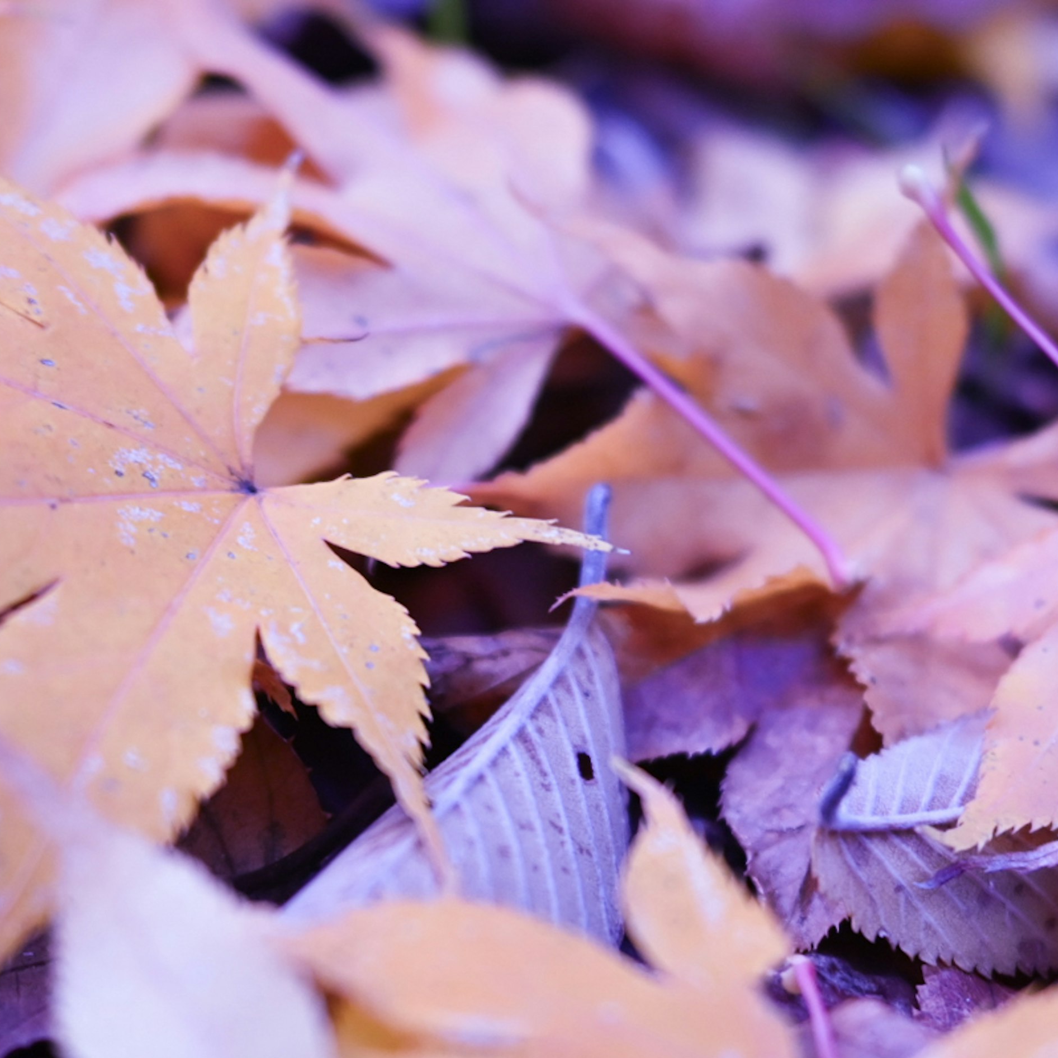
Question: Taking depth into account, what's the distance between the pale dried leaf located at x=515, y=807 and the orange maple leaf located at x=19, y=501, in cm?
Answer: Roughly 3.7 centimeters

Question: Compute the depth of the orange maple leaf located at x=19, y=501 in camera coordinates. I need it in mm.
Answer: Roughly 92 millimeters

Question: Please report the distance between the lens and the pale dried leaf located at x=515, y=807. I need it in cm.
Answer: Roughly 9.7 centimeters

